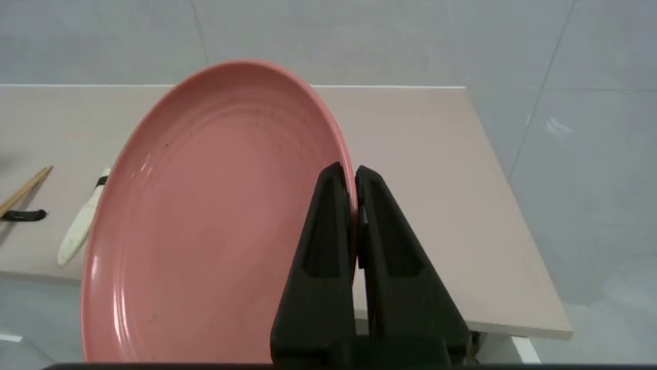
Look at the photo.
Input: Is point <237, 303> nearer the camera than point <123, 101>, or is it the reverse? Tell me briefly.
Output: Point <237, 303>.
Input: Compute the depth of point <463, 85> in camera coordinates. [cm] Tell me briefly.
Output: 74.8 centimeters or so.
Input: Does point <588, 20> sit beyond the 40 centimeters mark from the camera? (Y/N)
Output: Y
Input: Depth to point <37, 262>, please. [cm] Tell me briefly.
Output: It's about 39.4 centimeters away.
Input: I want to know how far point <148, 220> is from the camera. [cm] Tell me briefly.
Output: That's 18.0 centimeters.
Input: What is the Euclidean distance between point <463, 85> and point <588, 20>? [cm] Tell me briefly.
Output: Estimated: 24.2 centimeters.
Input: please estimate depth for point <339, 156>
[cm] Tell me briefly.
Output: Maybe 11.3 centimeters.
